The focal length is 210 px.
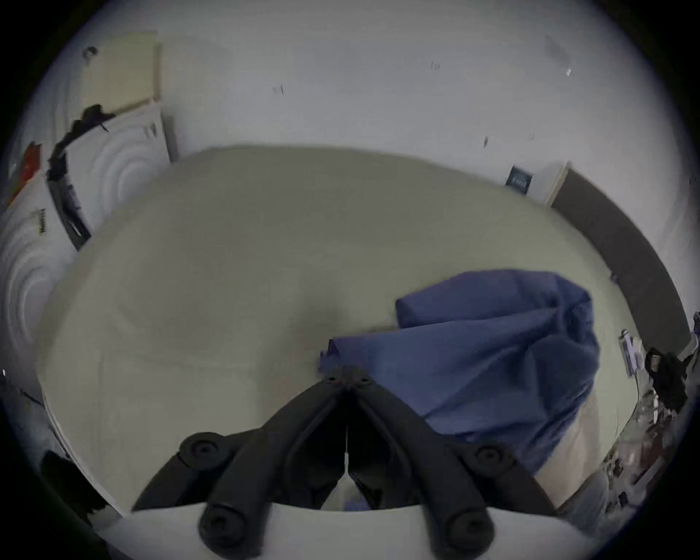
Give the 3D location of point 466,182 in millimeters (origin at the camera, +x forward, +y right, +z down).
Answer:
(391, 264, -226)

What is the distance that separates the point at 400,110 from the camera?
25.11 inches

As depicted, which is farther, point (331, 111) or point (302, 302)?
point (331, 111)

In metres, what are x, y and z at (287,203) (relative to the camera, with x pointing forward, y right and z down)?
(0.256, -0.084, -0.103)

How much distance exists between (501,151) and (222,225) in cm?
117.4

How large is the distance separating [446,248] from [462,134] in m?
0.851

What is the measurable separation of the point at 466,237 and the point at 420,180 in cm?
15.9

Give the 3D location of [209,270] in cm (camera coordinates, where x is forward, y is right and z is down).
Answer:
(18.5, -14.8, -1.1)

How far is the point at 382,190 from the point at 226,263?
24.3 cm

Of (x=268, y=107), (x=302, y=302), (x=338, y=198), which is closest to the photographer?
(x=302, y=302)

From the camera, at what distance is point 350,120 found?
682mm

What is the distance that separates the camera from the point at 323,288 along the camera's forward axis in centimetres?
18.6

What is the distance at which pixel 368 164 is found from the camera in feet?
1.182

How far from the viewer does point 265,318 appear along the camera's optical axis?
0.540 ft

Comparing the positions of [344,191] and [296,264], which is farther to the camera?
[344,191]

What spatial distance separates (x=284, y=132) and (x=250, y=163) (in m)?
0.246

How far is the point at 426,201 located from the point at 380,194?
0.248 feet

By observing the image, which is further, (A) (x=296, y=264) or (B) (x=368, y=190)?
(B) (x=368, y=190)

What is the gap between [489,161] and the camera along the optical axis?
2.033 feet

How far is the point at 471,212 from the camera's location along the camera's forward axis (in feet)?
1.003

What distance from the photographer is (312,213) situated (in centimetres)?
24.8

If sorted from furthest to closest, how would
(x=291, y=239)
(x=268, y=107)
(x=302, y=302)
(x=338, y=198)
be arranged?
(x=268, y=107) > (x=338, y=198) > (x=291, y=239) > (x=302, y=302)

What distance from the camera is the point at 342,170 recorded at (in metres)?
0.330
